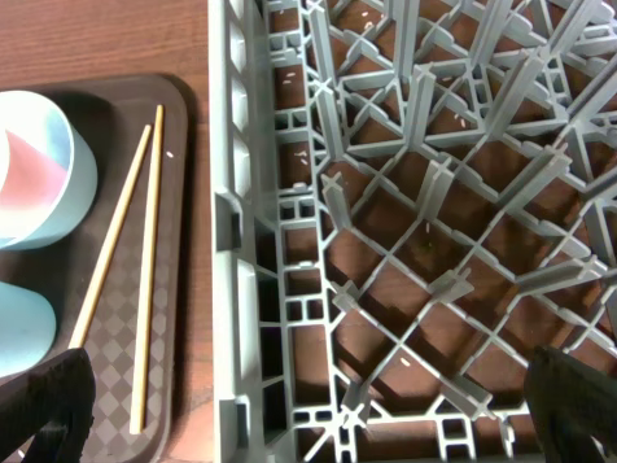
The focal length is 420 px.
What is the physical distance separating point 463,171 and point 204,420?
235 millimetres

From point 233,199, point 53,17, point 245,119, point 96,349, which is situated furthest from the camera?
point 53,17

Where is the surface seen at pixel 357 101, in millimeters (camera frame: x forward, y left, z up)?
(295, -34, 91)

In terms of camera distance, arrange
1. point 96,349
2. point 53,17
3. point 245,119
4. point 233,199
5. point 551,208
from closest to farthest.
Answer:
point 233,199 < point 245,119 < point 551,208 < point 96,349 < point 53,17

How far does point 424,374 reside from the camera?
264 millimetres

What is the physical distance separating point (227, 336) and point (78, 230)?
0.657 ft

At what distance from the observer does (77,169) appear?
0.958ft

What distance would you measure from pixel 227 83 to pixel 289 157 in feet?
0.306

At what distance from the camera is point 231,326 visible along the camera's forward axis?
0.190 meters

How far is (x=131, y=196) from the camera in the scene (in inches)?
12.67

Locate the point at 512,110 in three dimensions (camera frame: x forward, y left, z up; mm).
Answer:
(248, -122, 72)

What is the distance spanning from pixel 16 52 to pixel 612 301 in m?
0.505

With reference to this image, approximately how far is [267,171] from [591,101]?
20.0 centimetres

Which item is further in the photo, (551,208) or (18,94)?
(18,94)

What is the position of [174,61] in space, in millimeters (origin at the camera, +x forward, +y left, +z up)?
(350, 112, 142)

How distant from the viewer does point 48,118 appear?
30.5cm

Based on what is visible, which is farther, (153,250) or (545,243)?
(153,250)

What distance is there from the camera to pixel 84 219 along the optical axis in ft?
1.063

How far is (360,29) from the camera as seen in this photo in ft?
1.063

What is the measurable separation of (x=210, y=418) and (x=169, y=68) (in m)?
0.274

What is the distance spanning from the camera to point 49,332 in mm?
300

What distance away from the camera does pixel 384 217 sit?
0.944ft
